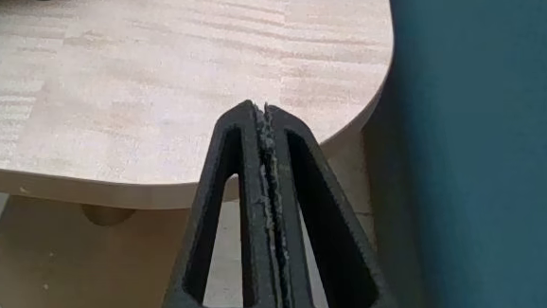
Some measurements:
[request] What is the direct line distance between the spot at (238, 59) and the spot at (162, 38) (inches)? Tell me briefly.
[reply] Straight-line distance, the spot at (238, 59) to the spot at (162, 38): 1.9 inches.
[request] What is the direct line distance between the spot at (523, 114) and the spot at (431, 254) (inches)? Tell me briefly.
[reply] Straight-line distance, the spot at (523, 114) to the spot at (431, 254): 9.5 inches.
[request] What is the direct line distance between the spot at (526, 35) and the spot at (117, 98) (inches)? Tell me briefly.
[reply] Straight-line distance, the spot at (526, 35) to the spot at (117, 98): 29.9 inches.
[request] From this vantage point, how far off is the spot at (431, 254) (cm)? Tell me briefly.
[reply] The camera is separated from the spot at (431, 254) by 70.7 centimeters.
